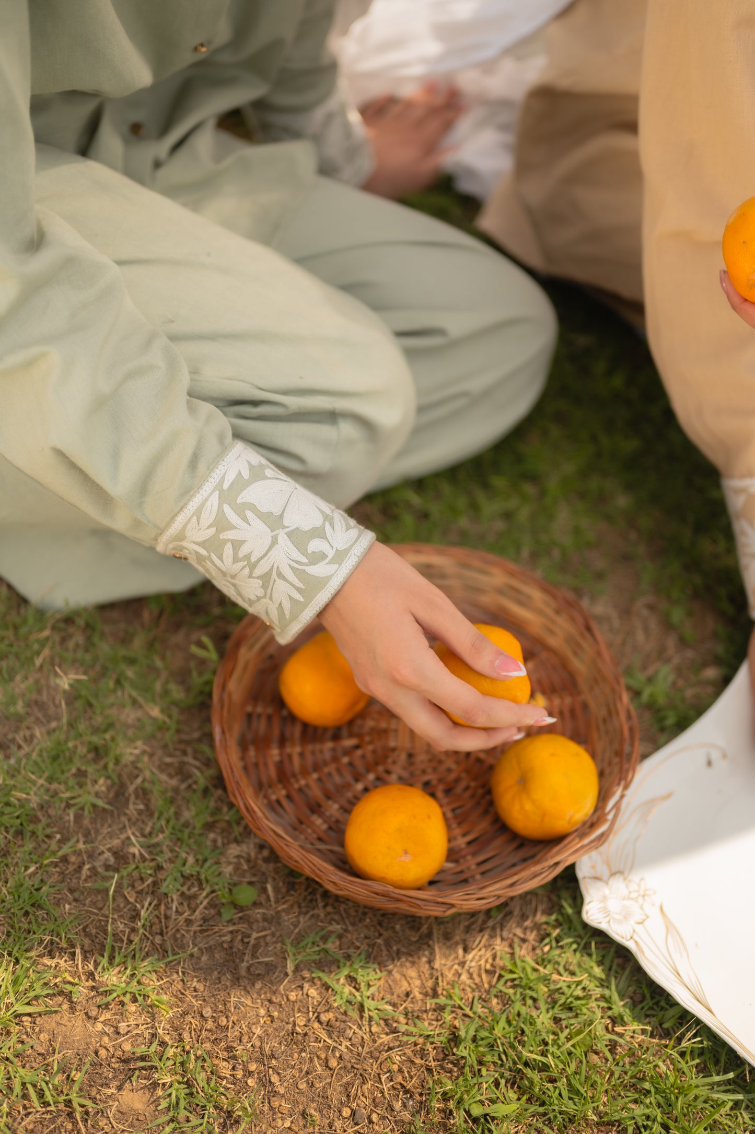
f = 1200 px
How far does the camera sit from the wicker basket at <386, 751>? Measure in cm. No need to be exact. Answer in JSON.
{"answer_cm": 85}

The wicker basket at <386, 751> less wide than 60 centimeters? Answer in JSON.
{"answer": true}

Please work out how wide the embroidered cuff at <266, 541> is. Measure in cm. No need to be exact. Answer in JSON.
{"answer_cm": 10}

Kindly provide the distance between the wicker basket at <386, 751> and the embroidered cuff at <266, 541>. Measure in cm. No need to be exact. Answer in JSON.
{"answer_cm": 22}

